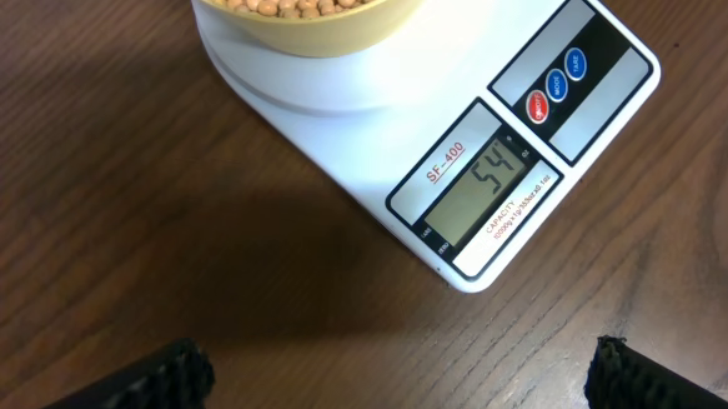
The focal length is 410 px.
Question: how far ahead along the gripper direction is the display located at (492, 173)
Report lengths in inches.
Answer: 4.2 inches.

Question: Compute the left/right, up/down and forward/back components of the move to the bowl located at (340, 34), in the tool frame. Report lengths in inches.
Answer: Left 0.9 inches; up 2.7 inches; forward 3.6 inches.

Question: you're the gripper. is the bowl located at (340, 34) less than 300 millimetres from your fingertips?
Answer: Yes.

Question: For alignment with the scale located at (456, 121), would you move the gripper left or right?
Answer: Right.

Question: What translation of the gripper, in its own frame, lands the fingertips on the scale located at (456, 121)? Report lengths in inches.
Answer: Right 1.0 inches; up 1.2 inches; forward 4.6 inches.

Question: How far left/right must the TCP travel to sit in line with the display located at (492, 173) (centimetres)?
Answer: Right 4.2 centimetres.

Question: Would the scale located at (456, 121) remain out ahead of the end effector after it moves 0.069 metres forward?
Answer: Yes.

